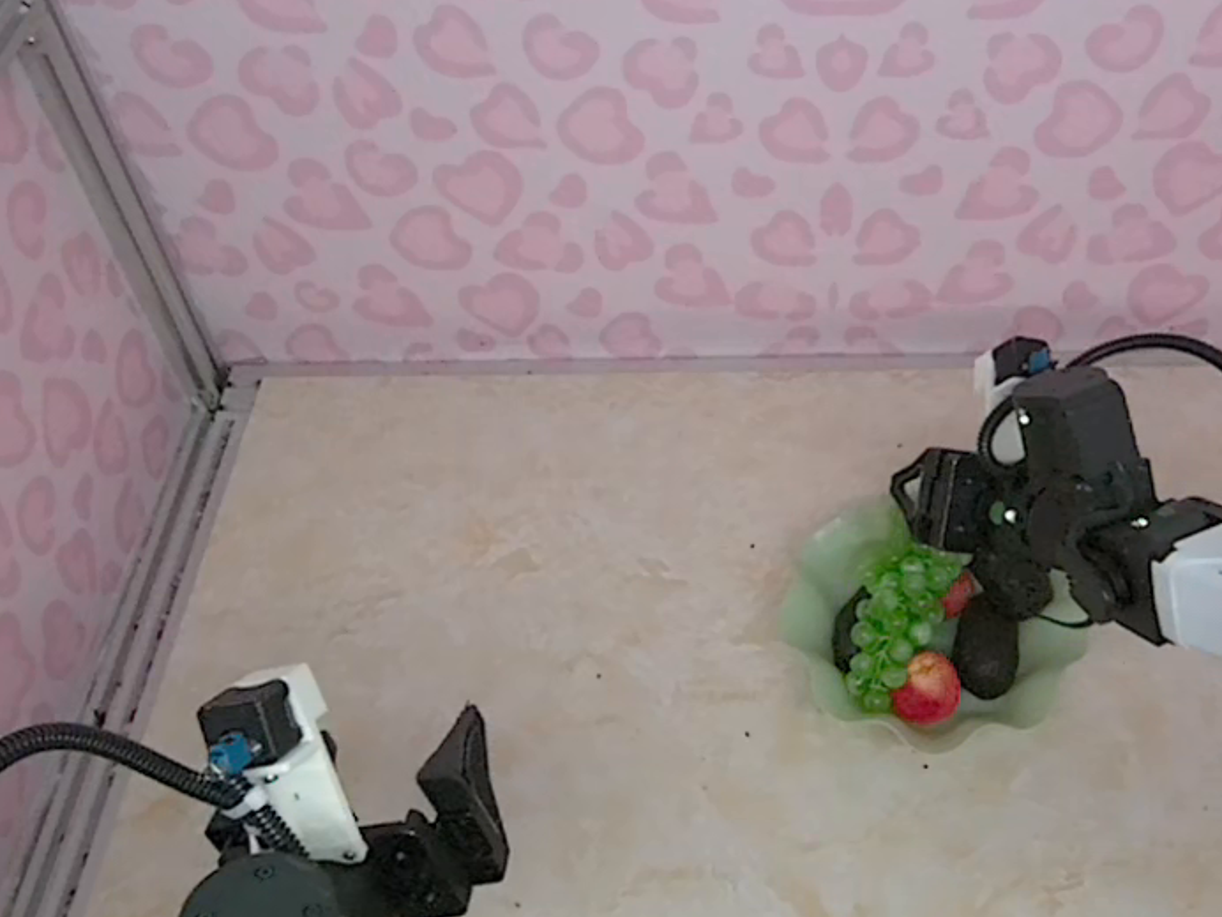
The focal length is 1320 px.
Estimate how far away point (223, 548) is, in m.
1.119
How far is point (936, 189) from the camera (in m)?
1.122
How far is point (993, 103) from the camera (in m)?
1.068
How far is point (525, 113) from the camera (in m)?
1.068
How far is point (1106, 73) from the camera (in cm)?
104.5
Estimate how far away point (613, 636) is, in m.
1.050
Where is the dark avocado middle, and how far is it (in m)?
(986, 651), 0.968 m
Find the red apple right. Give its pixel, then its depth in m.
(931, 691), 0.961 m
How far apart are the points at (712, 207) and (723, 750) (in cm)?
46.4
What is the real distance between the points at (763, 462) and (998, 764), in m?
0.349
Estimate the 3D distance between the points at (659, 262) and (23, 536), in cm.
55.4
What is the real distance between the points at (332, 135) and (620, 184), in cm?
23.6
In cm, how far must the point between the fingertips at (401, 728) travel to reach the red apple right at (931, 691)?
41.0
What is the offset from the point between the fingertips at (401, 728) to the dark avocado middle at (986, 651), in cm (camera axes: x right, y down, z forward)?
35.3, -0.6, 27.2
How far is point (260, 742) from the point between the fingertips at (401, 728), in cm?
14.2
